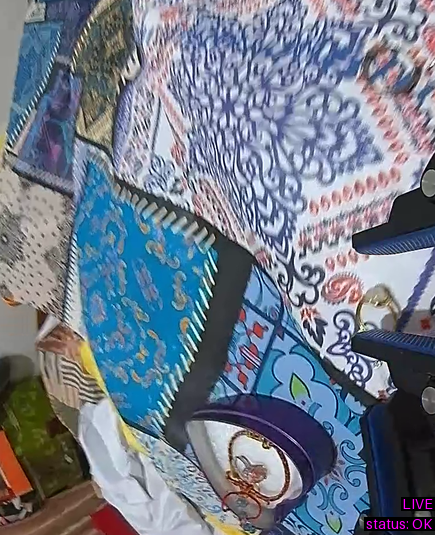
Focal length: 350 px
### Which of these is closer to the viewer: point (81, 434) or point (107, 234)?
Point (107, 234), I think.

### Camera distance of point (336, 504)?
Approximately 18.7 centimetres.

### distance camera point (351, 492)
17.8 centimetres or so.

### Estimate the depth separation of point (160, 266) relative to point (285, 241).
by 12.5 centimetres

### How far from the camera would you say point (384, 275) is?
Looks like 12.5 centimetres.

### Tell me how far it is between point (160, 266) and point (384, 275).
The distance is about 18.5 centimetres.

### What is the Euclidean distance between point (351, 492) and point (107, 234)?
Roughly 29.6 centimetres in a straight line.

